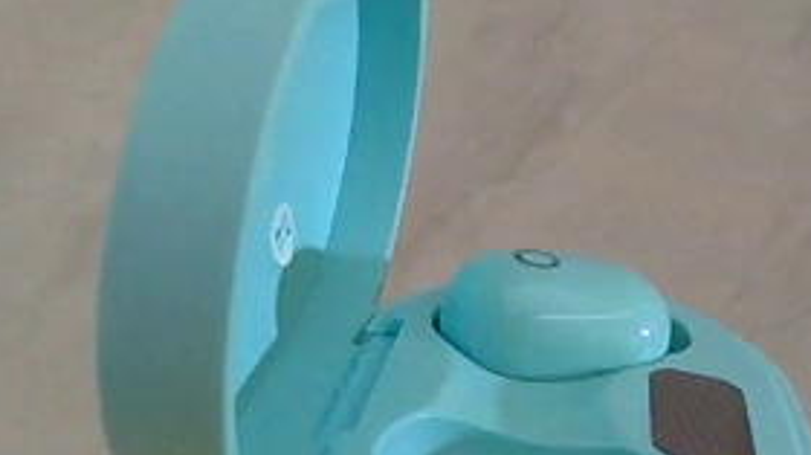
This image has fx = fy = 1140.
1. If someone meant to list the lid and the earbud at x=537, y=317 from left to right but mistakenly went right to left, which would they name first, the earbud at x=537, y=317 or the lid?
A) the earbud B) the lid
A
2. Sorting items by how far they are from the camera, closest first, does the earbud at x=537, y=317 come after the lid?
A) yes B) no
A
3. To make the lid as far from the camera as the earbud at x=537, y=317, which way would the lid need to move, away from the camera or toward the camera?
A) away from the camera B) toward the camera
A
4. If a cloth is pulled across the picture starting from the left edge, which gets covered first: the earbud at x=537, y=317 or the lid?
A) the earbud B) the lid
B
